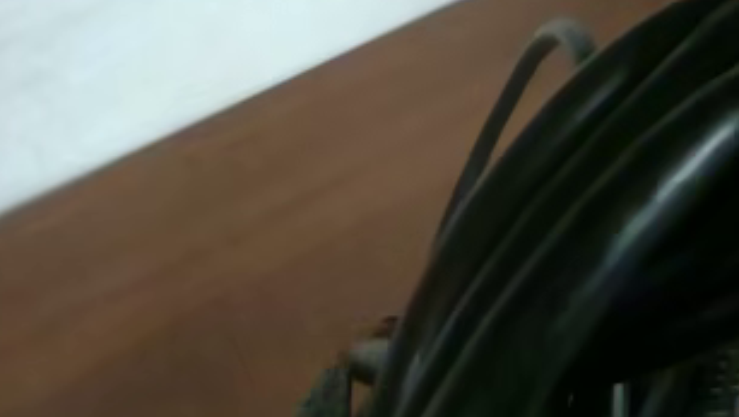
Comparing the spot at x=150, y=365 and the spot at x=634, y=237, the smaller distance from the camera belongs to the spot at x=634, y=237.
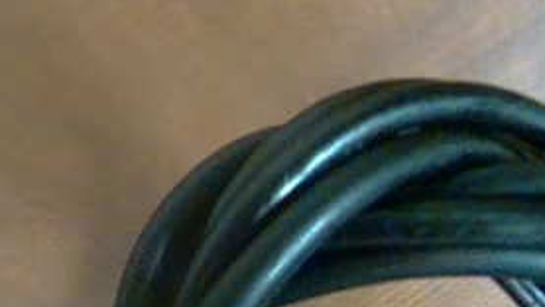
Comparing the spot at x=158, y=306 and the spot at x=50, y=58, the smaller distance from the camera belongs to the spot at x=158, y=306.
